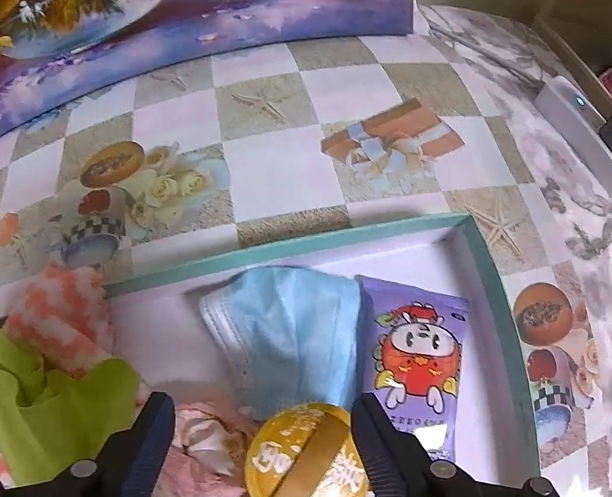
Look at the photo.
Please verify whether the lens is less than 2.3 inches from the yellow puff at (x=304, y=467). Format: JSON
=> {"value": false}
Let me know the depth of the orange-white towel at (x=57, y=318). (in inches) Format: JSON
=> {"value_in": 5.1}
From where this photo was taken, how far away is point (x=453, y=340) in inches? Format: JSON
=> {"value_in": 6.4}
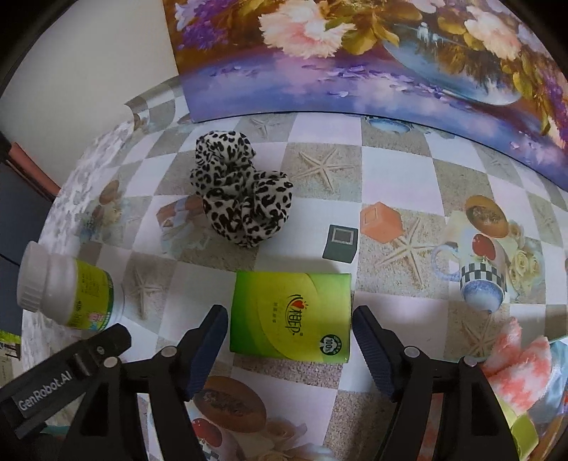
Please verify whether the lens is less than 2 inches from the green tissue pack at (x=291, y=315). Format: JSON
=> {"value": false}
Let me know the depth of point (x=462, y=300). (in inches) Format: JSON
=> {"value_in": 4.3}
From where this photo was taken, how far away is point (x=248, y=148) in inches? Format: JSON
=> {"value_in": 5.5}
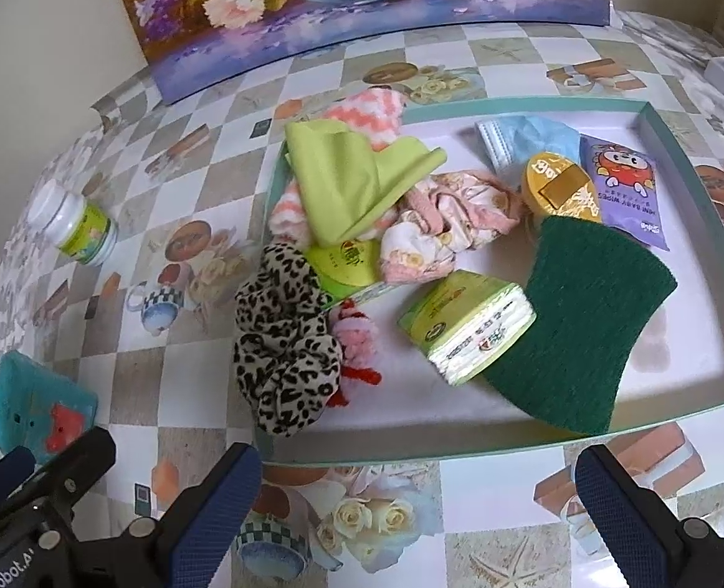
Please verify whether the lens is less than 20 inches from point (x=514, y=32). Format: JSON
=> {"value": true}
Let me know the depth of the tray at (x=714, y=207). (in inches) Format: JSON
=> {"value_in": 6.5}
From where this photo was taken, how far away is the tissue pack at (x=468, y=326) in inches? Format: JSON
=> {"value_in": 5.6}
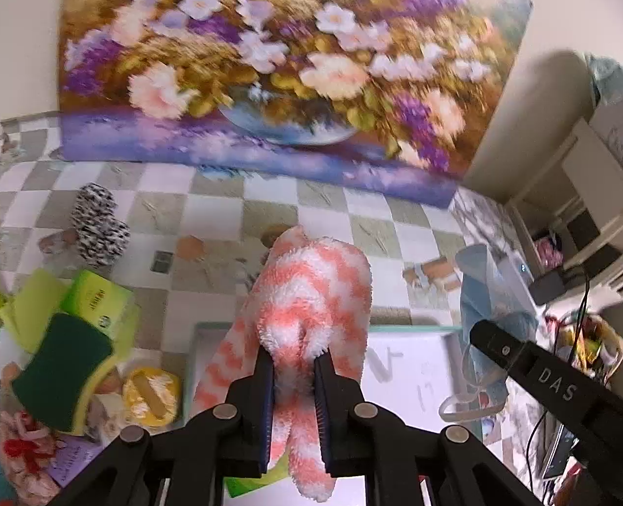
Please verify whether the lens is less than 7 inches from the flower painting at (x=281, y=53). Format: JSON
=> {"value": false}
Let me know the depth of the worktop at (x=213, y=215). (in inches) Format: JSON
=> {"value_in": 12.9}
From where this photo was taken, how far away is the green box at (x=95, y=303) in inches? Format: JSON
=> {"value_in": 8.4}
